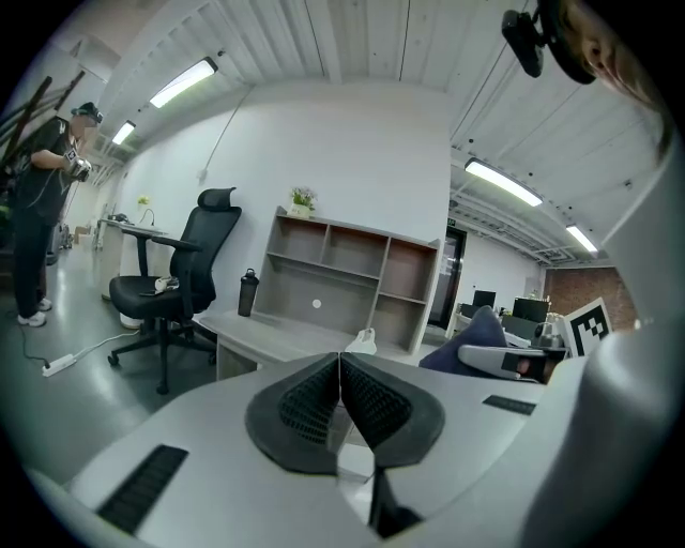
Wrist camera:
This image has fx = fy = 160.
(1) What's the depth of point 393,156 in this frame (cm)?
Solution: 85.9
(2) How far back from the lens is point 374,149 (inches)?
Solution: 34.4
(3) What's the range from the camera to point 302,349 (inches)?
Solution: 23.2
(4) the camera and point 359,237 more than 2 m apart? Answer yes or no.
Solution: No
